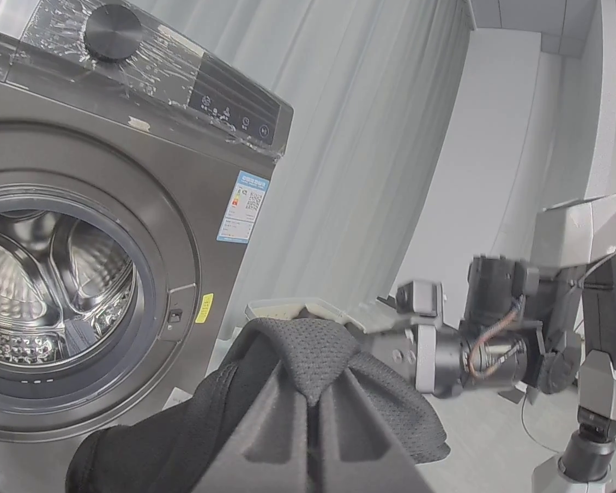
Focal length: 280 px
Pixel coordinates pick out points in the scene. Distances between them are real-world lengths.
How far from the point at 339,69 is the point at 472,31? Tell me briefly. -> Approximately 239 cm.
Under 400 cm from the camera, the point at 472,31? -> yes
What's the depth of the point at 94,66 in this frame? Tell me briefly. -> Roughly 20 cm.
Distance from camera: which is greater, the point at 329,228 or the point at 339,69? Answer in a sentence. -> The point at 329,228 is further away.
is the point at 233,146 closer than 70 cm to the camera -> yes
